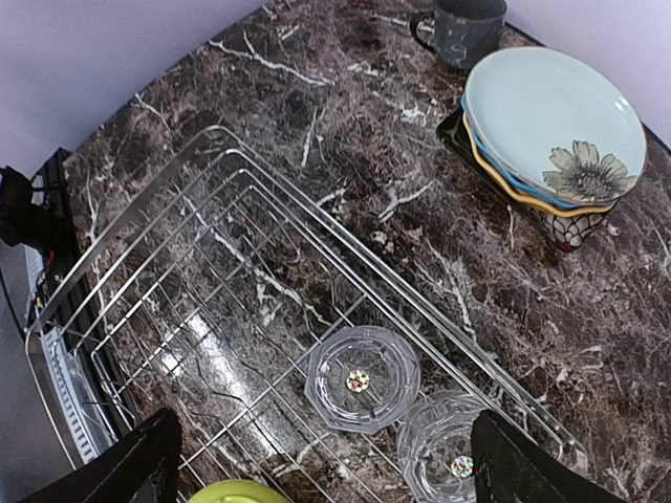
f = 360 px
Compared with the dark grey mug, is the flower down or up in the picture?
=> Down.
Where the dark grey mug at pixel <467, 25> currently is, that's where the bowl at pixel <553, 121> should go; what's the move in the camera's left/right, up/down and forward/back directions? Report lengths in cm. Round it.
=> 7cm to the left, then 12cm up, then 3cm forward.
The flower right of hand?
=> Yes.
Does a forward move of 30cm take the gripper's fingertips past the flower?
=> Yes.
